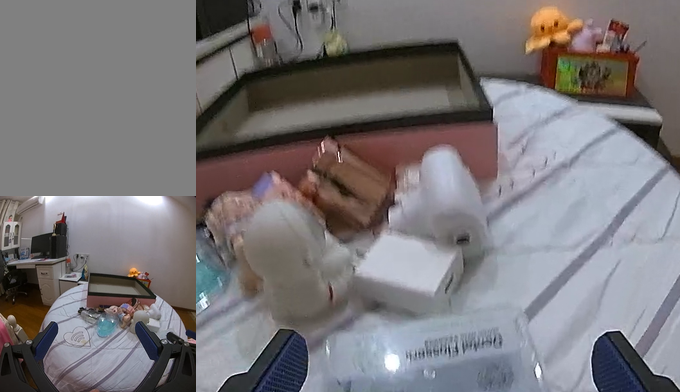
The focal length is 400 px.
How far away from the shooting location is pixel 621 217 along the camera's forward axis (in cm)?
25.4

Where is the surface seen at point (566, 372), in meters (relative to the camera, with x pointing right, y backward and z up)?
(0.060, -0.164, -0.081)

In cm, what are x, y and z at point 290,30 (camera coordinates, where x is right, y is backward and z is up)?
(-60.1, -145.2, 68.9)

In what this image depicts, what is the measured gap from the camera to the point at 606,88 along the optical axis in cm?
124.9

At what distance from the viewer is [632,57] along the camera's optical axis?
1167 mm

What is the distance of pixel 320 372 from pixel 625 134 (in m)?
0.34

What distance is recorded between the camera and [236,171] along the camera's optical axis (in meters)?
0.28

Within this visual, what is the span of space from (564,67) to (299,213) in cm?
123.6

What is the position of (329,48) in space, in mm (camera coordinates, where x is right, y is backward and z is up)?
(-391, -1332, 542)

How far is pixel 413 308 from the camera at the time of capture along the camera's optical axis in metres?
0.20

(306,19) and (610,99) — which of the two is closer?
(610,99)

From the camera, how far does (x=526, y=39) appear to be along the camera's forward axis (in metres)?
1.40

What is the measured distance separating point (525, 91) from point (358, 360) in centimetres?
38.5

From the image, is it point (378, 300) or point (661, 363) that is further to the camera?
point (378, 300)

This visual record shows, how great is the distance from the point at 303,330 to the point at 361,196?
0.10 meters

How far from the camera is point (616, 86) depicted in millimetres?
1234

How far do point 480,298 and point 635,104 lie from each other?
125.1 centimetres

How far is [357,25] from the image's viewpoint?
1.44 meters

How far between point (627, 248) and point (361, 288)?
16.5 centimetres

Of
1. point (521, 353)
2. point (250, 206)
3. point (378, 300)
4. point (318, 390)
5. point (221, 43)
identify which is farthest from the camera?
point (221, 43)

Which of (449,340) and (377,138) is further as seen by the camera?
(377,138)

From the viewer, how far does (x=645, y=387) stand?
0.07 m

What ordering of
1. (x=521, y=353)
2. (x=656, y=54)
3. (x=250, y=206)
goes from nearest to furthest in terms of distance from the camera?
(x=521, y=353) → (x=250, y=206) → (x=656, y=54)
